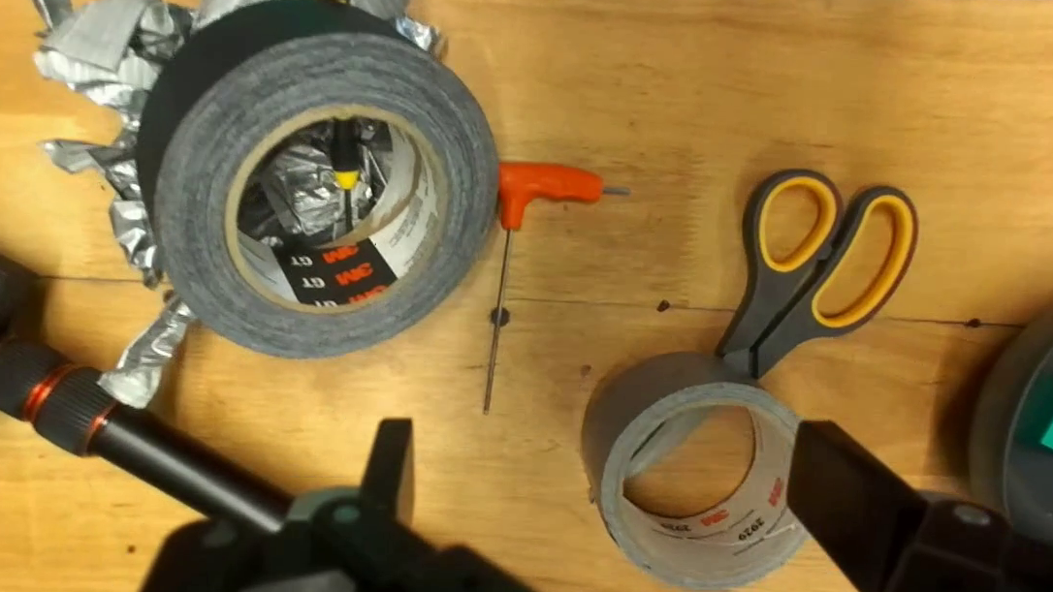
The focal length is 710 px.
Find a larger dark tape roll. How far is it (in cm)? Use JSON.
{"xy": [300, 61], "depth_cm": 22.0}
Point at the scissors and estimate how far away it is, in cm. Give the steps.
Pixel: (782, 320)
Edge pixels: (749, 267), (890, 295)
Span in pixels = √((890 − 749)² + (295 − 267)²) = 144 px
Physical span ≈ 6.5 cm
Distance = focal length × physical span / span in pixels = 710 × 6.5 / 144 = 32.0 cm
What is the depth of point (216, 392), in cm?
35.4
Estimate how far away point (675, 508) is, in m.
0.355
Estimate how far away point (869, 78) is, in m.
0.318
